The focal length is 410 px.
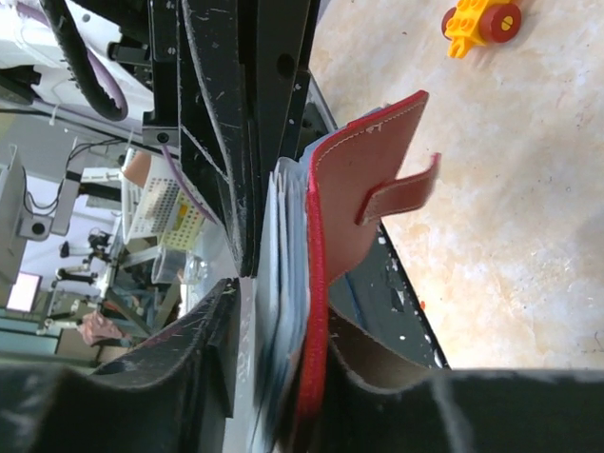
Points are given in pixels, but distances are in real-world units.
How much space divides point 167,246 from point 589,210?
0.90 m

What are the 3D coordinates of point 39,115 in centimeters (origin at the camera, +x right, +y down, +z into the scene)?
(-49.3, -20.8, 73.8)

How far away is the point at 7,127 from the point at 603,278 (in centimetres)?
93.7

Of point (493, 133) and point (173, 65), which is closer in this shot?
point (173, 65)

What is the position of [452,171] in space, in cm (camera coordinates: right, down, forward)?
(12.2, -4.5, 34.3)

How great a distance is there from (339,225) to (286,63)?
0.216 feet

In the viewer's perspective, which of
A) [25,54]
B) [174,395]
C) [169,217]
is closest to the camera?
[174,395]

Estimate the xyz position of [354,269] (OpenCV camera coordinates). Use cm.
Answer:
(5.2, 4.4, 42.3)

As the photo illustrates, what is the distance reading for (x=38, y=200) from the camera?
2.633 feet

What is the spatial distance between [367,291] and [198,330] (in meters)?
0.32

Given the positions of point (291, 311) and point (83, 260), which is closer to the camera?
point (291, 311)

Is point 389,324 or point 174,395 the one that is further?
point 389,324

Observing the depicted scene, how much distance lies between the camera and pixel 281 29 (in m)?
0.15

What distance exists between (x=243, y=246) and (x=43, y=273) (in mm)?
3679

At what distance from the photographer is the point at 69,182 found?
2.581ft

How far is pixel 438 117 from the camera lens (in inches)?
14.68

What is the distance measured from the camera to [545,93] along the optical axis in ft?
0.94

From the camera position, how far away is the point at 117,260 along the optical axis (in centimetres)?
301.8

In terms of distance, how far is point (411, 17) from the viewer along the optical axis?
449 mm

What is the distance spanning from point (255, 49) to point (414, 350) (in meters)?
0.26

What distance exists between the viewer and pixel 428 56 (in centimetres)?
40.6

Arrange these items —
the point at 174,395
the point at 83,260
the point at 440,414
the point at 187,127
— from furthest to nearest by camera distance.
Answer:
the point at 83,260, the point at 187,127, the point at 174,395, the point at 440,414

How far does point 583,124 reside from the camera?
0.26m
